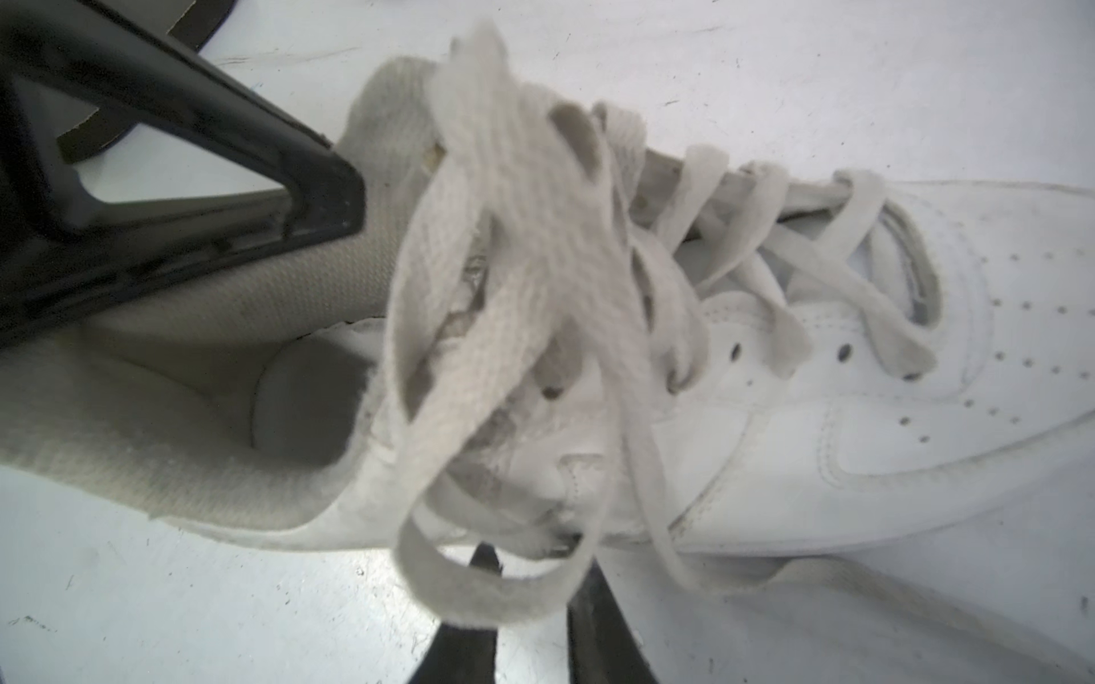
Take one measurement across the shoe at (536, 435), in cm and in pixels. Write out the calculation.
Actual span ≈ 8.6 cm
Opposite edges: (485, 625), (625, 111)
Span in pixels = √((625 − 485)² + (625 − 111)²) = 533 px
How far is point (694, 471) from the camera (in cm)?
9.1
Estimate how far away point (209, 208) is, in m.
0.083
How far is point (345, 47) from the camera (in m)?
0.281
